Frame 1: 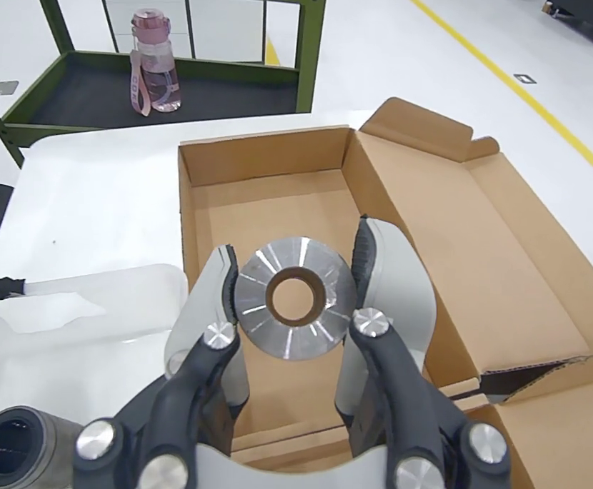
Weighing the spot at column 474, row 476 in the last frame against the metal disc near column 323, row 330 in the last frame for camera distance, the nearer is the spot at column 474, row 476 in the last frame.
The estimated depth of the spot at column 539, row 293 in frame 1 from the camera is 37.0 cm.
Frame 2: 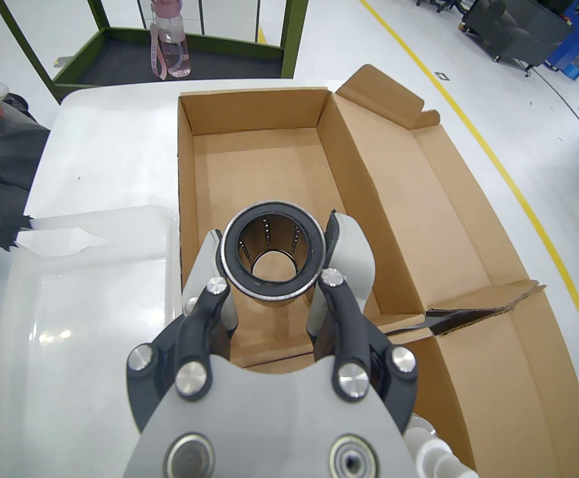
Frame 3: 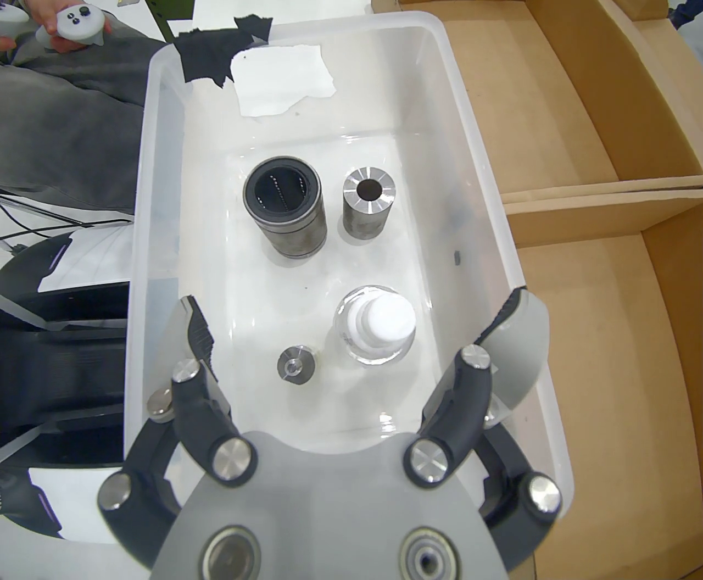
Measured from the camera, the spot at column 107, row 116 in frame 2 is 34.0 cm away.
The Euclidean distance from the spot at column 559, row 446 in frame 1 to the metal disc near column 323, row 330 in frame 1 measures 25.8 cm.
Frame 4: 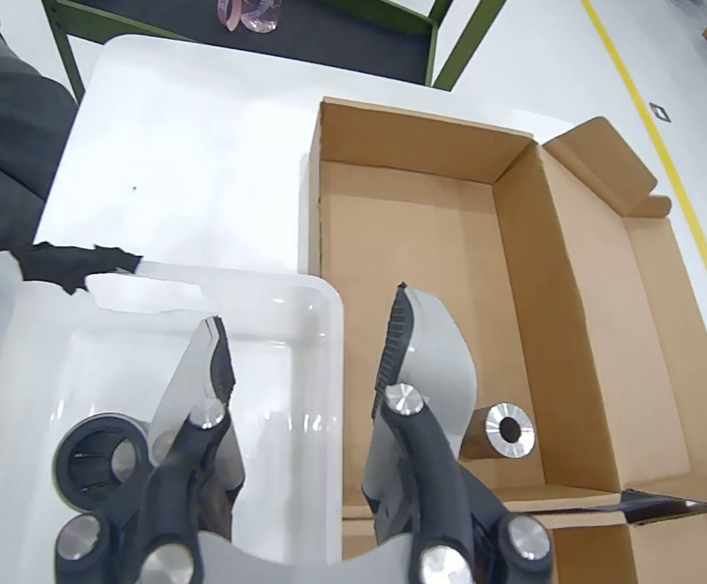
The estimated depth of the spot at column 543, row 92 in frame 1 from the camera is 189.3 cm.
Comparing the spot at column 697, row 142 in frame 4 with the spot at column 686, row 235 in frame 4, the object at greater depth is the spot at column 697, row 142 in frame 4.
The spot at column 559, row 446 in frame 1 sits 23.8 cm from the camera.
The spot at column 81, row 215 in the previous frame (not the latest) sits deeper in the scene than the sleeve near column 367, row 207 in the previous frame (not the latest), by 31.5 cm.
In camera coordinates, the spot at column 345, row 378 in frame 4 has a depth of 30.0 cm.
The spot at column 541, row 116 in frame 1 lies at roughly 172.9 cm from the camera.
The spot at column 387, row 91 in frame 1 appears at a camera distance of 173.6 cm.
